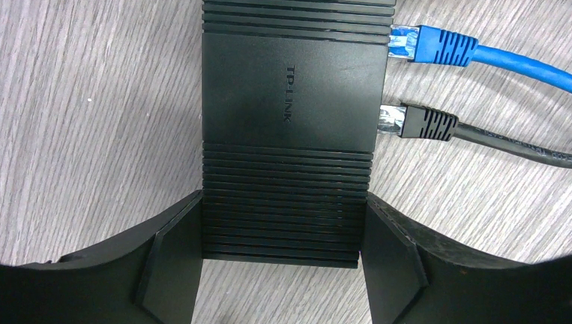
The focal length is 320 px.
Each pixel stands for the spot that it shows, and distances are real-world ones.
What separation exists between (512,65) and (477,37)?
0.022 metres

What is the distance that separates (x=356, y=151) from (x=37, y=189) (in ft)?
0.492

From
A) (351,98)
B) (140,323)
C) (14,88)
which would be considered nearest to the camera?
(140,323)

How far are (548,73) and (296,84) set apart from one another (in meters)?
0.097

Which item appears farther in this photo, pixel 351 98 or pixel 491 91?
pixel 491 91

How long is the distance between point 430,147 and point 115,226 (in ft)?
0.513

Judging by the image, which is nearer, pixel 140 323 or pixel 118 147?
pixel 140 323

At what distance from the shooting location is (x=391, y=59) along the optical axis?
5.41 inches

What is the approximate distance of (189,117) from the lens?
0.144 m

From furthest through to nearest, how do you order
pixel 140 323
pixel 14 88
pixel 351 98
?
pixel 14 88
pixel 351 98
pixel 140 323

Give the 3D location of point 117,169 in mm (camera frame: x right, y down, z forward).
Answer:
(-79, 4, 151)

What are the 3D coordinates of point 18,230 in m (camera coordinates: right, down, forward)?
(-0.133, 0.034, 0.160)

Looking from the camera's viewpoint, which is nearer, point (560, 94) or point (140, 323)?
point (140, 323)

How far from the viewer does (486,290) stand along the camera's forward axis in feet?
0.172

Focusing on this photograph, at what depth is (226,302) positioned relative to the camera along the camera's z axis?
0.174 m

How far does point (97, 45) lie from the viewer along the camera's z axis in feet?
0.441

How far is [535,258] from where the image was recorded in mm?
167

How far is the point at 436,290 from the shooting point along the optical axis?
70 mm

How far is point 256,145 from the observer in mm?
119

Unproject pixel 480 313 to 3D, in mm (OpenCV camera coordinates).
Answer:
(34, 27, 56)

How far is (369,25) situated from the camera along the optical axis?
10.7 centimetres

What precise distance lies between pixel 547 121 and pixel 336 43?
0.111 meters

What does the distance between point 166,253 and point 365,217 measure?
75mm
